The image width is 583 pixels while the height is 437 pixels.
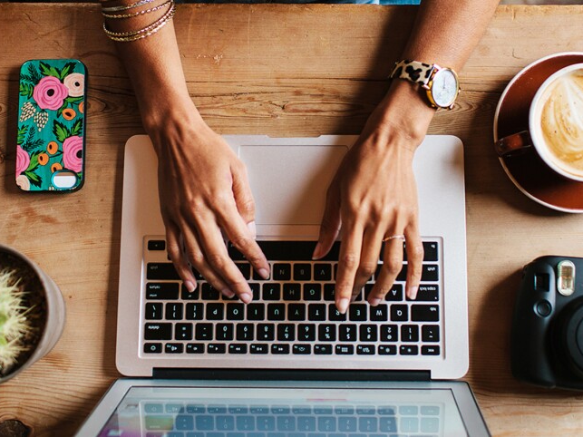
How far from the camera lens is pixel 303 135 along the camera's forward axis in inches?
28.7

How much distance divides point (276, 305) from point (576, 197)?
421 mm

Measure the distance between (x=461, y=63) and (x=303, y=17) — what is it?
232 millimetres

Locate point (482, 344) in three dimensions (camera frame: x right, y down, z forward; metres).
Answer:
(0.26, 0.17, 0.69)

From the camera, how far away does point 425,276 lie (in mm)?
677

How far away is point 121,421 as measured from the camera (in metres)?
0.61

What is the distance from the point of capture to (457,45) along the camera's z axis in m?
0.68

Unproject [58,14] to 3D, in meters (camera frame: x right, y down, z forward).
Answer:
(-0.34, -0.30, 0.75)

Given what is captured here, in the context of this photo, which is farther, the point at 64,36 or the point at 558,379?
the point at 64,36

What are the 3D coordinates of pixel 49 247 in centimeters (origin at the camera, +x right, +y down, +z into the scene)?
(-34, 4, 73)

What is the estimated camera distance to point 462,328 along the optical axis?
26.4 inches

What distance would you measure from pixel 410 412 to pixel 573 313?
233 millimetres

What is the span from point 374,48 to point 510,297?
1.30 feet

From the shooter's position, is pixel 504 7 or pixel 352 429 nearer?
pixel 352 429

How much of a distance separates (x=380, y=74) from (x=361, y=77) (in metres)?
0.03

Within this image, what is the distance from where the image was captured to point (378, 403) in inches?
24.9

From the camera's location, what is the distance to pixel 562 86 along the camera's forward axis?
65 cm

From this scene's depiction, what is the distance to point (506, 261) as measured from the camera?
70 centimetres

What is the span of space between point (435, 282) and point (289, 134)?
0.94 ft

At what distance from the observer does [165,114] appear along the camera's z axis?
2.30ft
